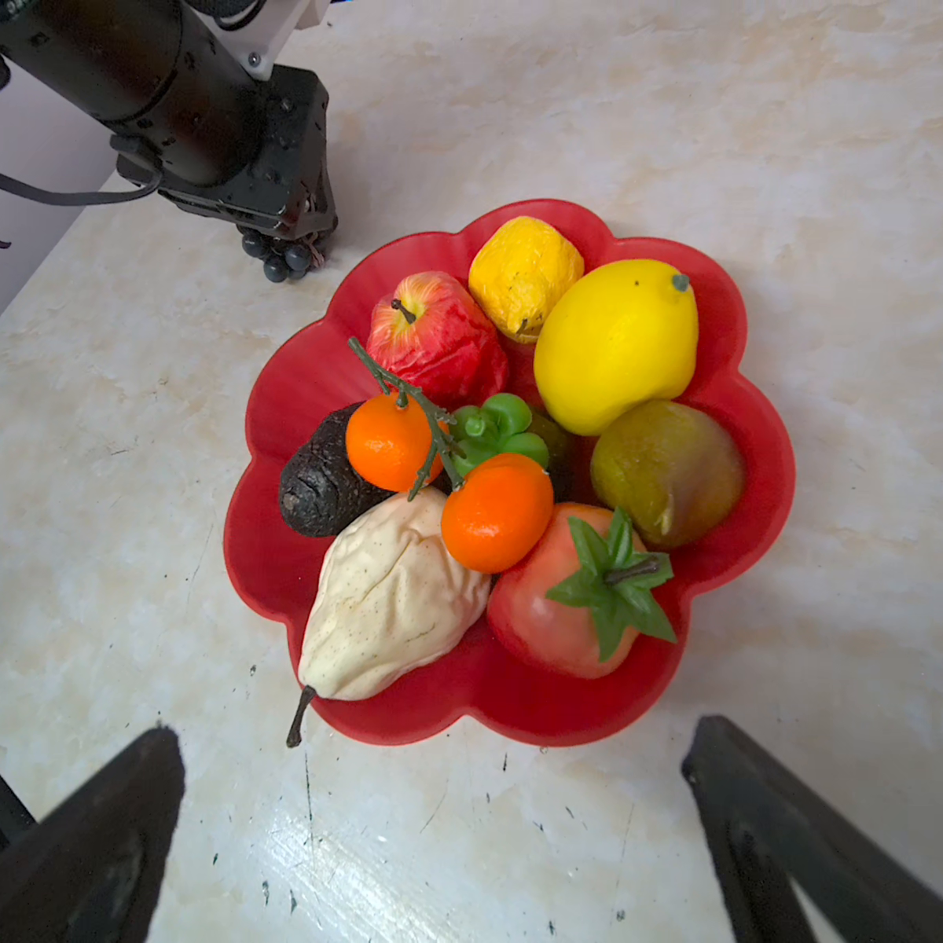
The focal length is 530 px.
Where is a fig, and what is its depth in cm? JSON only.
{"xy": [665, 470], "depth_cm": 18.3}
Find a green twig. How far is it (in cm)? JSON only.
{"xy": [395, 383], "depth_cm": 21.5}
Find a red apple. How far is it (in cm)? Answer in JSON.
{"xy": [437, 343], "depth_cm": 25.0}
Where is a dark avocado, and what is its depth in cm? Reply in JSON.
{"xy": [317, 489], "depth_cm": 23.4}
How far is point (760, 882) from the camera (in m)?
0.082
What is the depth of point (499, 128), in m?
0.405
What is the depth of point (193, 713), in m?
0.286
